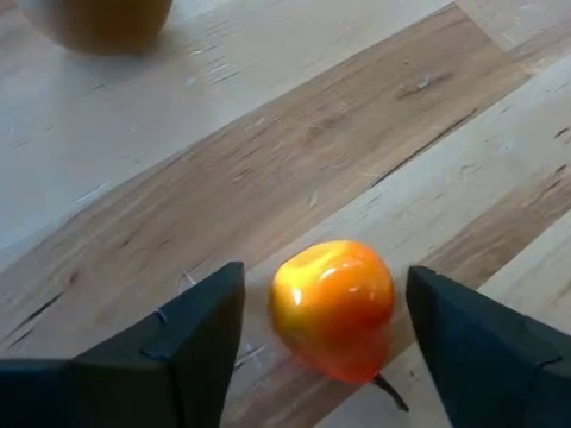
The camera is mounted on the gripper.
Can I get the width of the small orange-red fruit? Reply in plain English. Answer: The width of the small orange-red fruit is 32 mm.
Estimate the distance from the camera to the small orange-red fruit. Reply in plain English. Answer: From the lens, the small orange-red fruit is about 90 mm away.
